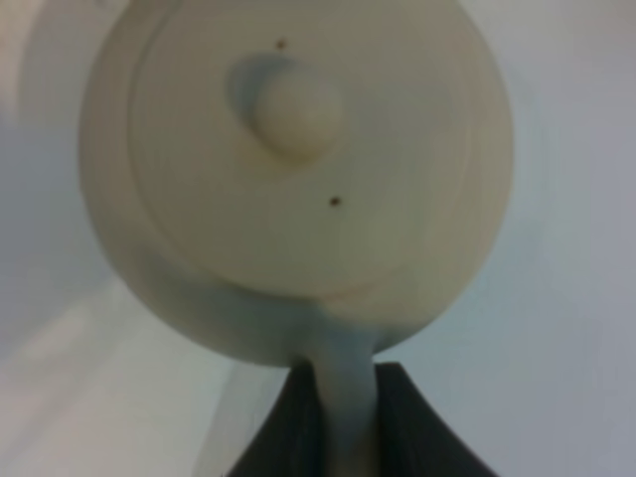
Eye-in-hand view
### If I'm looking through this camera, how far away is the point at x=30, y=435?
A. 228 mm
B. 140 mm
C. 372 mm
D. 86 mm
A

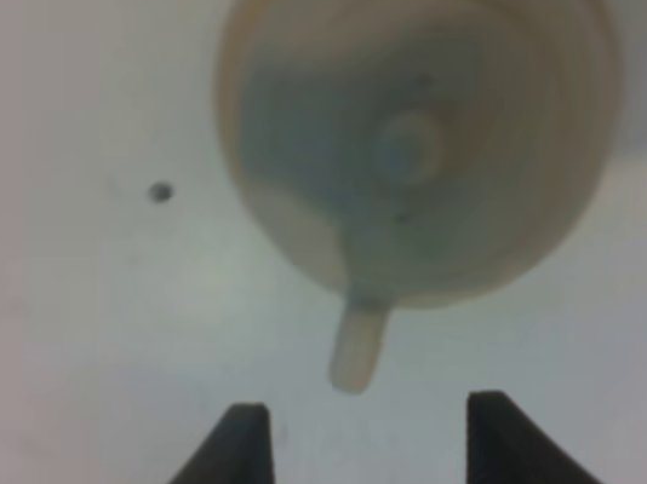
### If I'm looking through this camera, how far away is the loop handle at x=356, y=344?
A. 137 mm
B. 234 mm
B

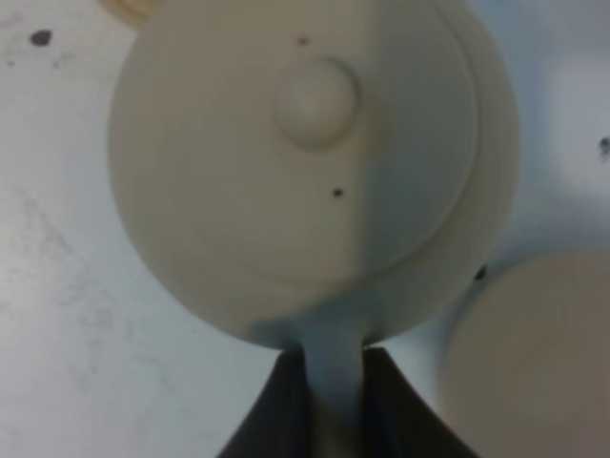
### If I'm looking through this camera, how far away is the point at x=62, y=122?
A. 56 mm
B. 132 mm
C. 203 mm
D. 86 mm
C

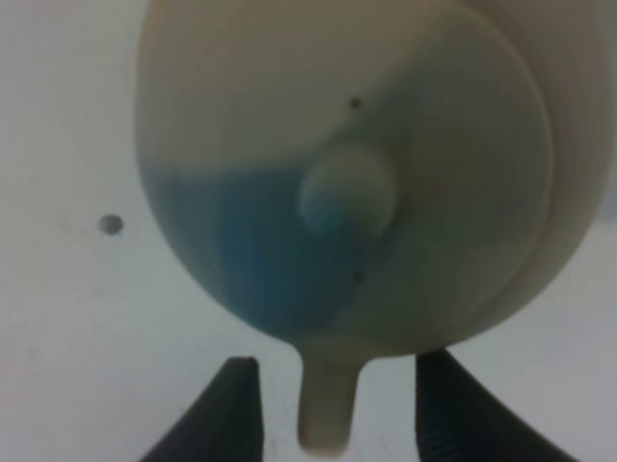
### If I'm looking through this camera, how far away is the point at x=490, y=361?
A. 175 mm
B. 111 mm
A

